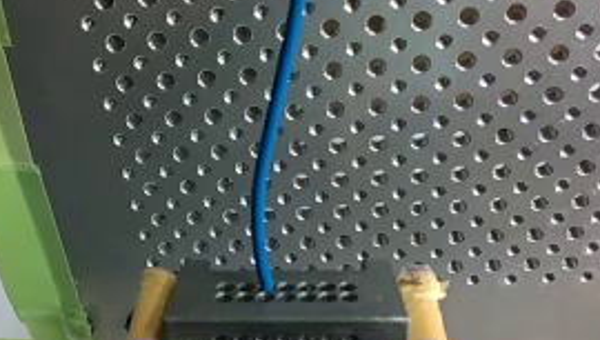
Prompt: Give an estimate of the distance between the perforated table at pixel <527, 134> and point <316, 132>. (Unit: cm)
Response: 10.1 centimetres.

Prompt: What's the depth to point <541, 305>? (Unit: cm)
Response: 38.1 centimetres.

Prompt: what is distance between point <334, 41> and point <410, 25>
(Unit: cm)
Response: 3.4 centimetres.

Prompt: How far from the camera would you say point <503, 154> is? (Unit: cm)
Response: 33.2 centimetres.

Prompt: Say which is nearer to the lens: the perforated table at pixel <527, 134> or point <487, 294>.
Response: The perforated table at pixel <527, 134>.

